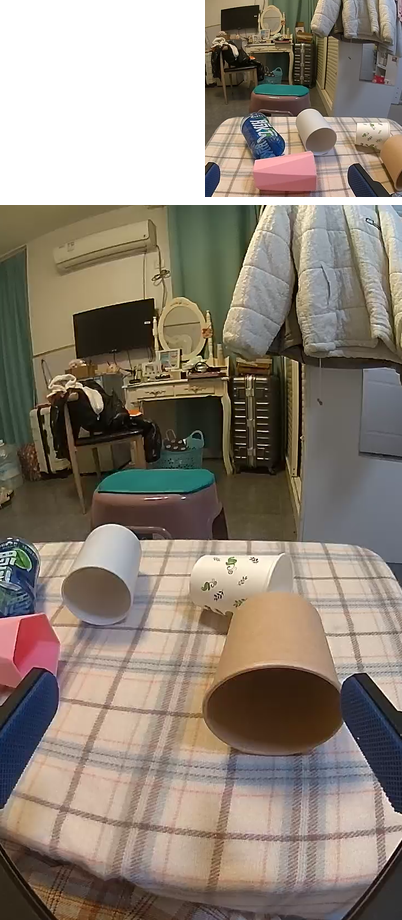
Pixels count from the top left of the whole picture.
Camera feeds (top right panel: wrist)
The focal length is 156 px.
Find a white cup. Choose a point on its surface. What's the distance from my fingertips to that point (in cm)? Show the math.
Where the fingertips would meet: at (282, 160), depth ≈ 13.1 cm
White cup: at (316, 135), depth ≈ 30.5 cm
Forward = object depth − fingertip depth = 30.5 − 13.1 = 17.4 cm
Right of the fingertips ≈ 6.6 cm
Down from the fingertips ≈ -0.3 cm
Distance = √(forward² + right² + down²) = √(17.4² + 6.6² + (-0.3)²) = 18.6 cm
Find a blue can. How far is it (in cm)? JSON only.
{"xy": [262, 138], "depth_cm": 27.6}
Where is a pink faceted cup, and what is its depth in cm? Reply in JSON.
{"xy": [285, 172], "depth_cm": 22.0}
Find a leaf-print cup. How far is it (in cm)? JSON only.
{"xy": [372, 135], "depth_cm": 30.6}
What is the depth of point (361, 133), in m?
0.320
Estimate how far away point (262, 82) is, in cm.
187.4
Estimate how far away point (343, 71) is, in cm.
115.8
